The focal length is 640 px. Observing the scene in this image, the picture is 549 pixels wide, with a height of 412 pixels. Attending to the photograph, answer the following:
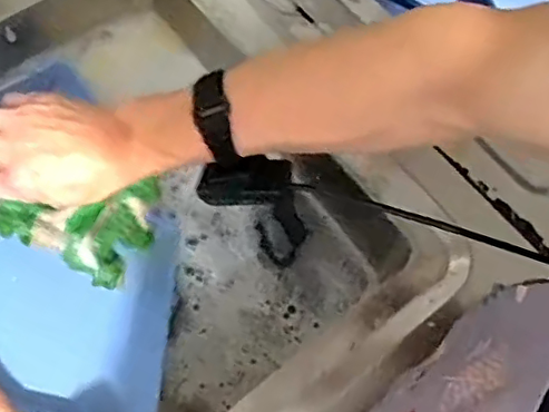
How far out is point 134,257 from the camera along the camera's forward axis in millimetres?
559

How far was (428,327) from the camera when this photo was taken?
51.5cm

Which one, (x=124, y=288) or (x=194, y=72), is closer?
(x=124, y=288)

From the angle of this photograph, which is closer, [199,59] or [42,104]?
[42,104]

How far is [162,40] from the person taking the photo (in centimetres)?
70.6

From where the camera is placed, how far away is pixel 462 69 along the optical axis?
35.4cm

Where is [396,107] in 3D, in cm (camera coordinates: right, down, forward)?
(7.2, -5.9, 37.9)

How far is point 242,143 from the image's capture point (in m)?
0.428

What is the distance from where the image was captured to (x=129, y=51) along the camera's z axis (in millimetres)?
695

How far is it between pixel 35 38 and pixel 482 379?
56.6cm

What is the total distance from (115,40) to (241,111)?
0.345 m

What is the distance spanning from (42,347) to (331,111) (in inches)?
11.17

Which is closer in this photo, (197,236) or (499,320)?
(499,320)

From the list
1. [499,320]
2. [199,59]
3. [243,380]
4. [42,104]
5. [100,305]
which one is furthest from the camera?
[199,59]

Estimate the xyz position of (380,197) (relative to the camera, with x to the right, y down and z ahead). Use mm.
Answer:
(89, -9, 558)

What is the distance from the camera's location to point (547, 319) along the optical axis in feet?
1.000

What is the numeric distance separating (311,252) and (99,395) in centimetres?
25.5

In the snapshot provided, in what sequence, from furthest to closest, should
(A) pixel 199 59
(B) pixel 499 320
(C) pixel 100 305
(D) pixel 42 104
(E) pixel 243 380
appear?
(A) pixel 199 59 > (E) pixel 243 380 > (C) pixel 100 305 > (D) pixel 42 104 > (B) pixel 499 320

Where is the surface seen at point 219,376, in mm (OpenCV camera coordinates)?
(-51, 154, 599)

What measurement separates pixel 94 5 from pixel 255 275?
0.338 meters

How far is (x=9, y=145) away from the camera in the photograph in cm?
45.4

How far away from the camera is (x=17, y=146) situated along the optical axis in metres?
0.454

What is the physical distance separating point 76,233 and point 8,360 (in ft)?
0.400
